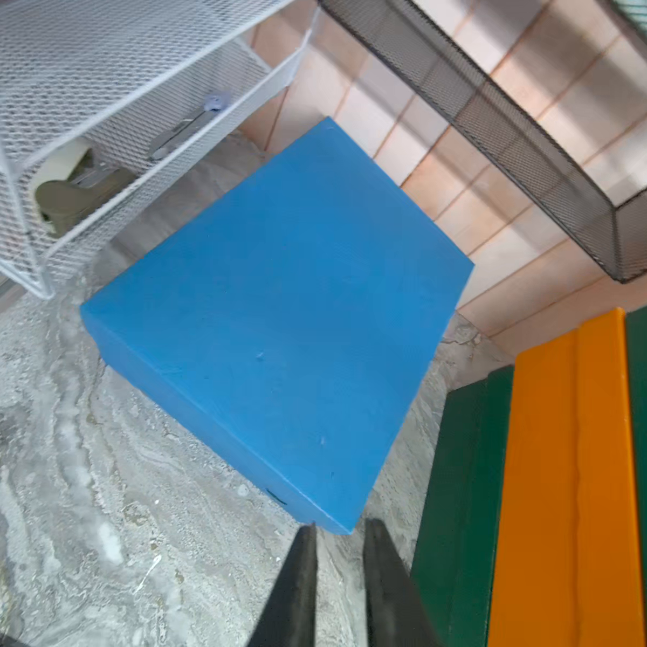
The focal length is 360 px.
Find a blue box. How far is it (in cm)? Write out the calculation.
Location: (273, 324)
Edges: (196, 218), (401, 424)
Size in the image = √((401 - 196)² + (424 - 218)²) = 291 px
Actual size ≈ 24.5 cm
Depth = focal length · actual size / size in the image = 360 · 24.5 / 291 = 30.3 cm
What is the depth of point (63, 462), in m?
0.307
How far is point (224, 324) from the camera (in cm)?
28.5
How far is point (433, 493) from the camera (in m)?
0.442
